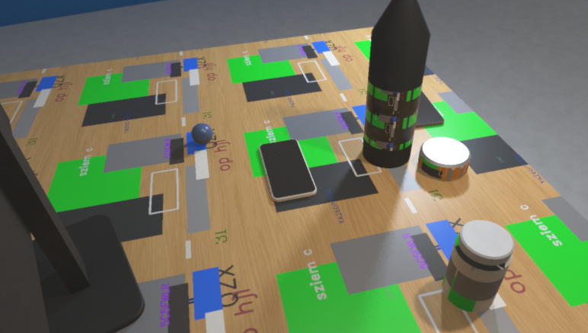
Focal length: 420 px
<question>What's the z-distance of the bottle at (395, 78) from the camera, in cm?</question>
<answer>Roughly 64cm from the viewpoint.</answer>
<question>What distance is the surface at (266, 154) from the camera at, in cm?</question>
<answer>The surface at (266, 154) sits about 79cm away.</answer>
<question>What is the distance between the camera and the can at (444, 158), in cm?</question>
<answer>Maybe 72cm.</answer>
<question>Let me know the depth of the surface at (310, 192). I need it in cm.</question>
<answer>About 71cm.</answer>
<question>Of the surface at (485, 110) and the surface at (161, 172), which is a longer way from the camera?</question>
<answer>I'd go with the surface at (485, 110).</answer>
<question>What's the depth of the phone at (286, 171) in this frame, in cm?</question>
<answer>Somewhere near 75cm.</answer>
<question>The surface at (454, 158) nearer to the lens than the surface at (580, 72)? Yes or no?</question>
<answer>yes</answer>
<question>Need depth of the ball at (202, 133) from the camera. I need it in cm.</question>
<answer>Roughly 81cm from the viewpoint.</answer>
